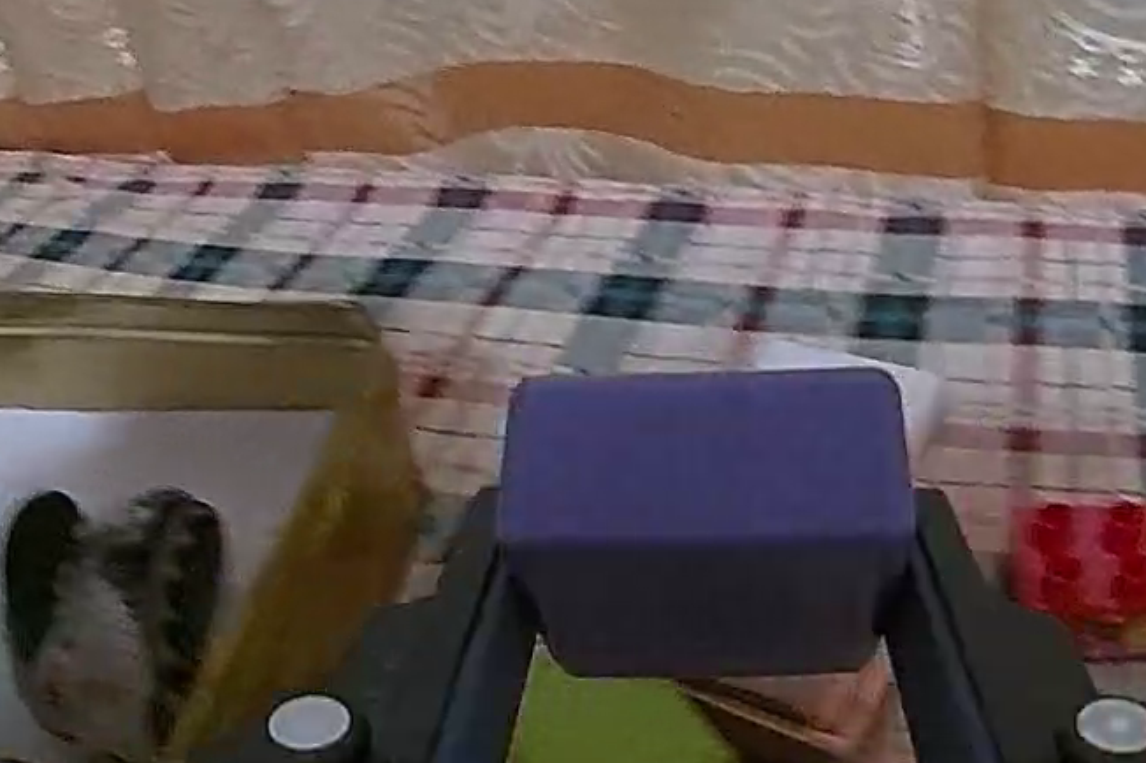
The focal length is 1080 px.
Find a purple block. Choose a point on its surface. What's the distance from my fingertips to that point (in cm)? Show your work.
Where the fingertips would meet: pixel (713, 538), depth ≈ 12.9 cm
Purple block: pixel (725, 523), depth ≈ 9.6 cm
Forward = object depth - fingertip depth = 9.6 - 12.9 = -3.3 cm
Right of the fingertips ≈ 0.1 cm
Down from the fingertips ≈ -1.1 cm
Total distance = sqrt(forward^2 + right^2 + down^2) = sqrt((-3.3)^2 + 0.1^2 + (-1.1)^2) = 3.5 cm
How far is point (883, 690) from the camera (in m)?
0.196
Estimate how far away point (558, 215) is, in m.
0.395
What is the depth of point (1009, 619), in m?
0.087
